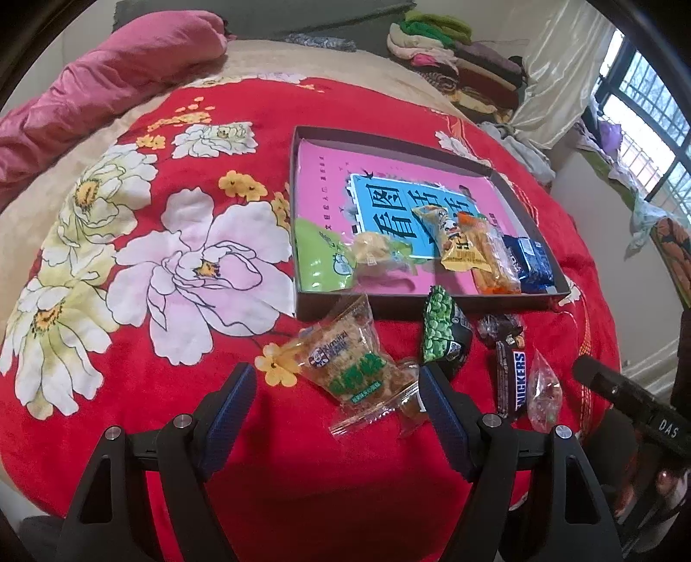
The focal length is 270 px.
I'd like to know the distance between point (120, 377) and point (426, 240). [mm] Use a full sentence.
The real-world distance between point (120, 377) and point (426, 240) is approximately 275 millimeters.
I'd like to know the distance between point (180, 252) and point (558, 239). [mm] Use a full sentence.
The real-world distance between point (180, 252) and point (558, 239) is approximately 507 millimeters.
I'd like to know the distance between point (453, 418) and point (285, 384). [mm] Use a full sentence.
The real-world distance between point (453, 418) and point (285, 384) is approximately 99 millimeters.
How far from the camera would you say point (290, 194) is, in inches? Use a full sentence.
Relative to the camera, point (290, 194) sits at a depth of 8 inches.
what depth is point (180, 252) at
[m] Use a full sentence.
The distance from the camera to point (180, 252) is 0.19 meters.
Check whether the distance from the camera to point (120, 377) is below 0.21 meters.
Yes.
